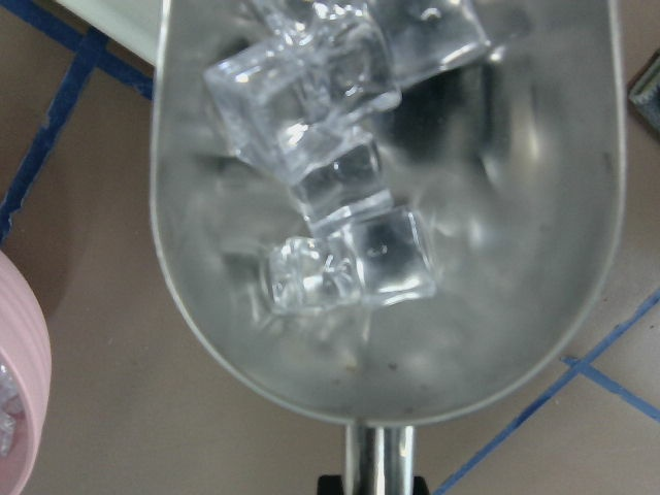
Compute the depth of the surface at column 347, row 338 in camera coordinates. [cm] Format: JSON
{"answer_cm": 14.5}
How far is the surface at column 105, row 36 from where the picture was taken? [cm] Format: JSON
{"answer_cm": 22.9}
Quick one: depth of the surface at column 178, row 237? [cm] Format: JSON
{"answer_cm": 16.0}
